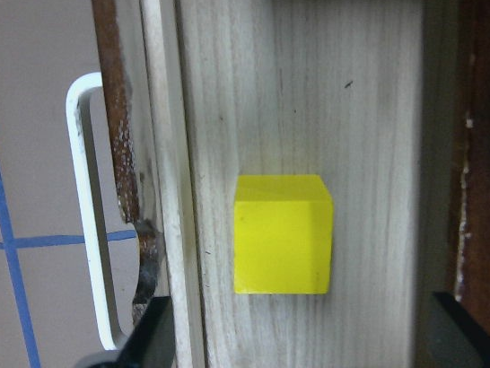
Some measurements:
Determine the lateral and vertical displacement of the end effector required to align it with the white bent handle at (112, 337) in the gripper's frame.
left: 10.0 cm, then down: 5.5 cm
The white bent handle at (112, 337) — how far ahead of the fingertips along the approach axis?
7.0 cm
